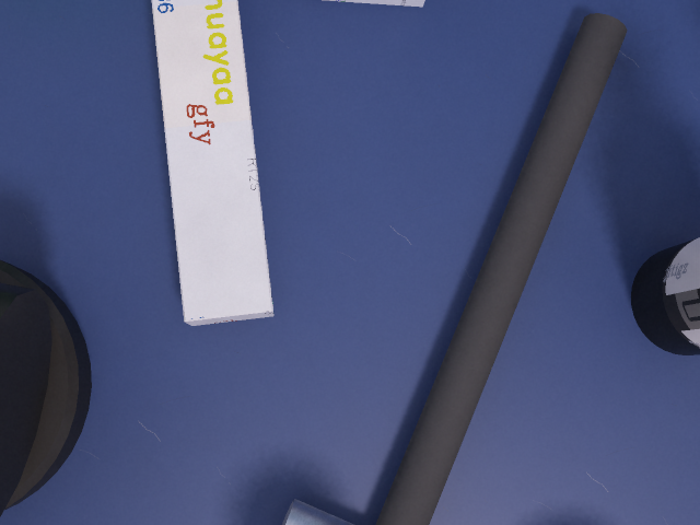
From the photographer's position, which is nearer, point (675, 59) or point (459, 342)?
point (459, 342)

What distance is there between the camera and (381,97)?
1.546 feet

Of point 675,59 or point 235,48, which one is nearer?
point 235,48

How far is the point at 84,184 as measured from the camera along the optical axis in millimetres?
453

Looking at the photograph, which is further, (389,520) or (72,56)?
(72,56)

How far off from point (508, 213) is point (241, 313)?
0.149m

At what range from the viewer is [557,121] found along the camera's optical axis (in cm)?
45.2

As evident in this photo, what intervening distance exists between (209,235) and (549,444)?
20.9cm

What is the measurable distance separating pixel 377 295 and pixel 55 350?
0.165 meters

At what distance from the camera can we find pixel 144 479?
435 mm

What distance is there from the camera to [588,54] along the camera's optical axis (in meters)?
0.457

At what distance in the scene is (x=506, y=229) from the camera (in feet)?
1.457

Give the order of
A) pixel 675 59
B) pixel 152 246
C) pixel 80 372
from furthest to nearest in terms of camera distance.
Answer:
pixel 675 59
pixel 152 246
pixel 80 372

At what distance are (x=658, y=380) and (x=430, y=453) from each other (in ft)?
0.449

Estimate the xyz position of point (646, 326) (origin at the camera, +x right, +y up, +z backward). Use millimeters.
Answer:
(158, -34, -454)

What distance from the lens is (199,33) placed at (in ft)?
1.411

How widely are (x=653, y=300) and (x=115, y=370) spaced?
0.280 m

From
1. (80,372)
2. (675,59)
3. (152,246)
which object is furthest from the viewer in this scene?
(675,59)

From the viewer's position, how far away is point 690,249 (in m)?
0.412

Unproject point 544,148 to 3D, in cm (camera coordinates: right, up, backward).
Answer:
(10.2, 6.0, -45.0)

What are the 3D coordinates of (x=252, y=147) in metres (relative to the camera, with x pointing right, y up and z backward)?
(-0.049, 0.057, -0.424)

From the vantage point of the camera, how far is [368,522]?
440 mm

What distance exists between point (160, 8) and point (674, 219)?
298 mm
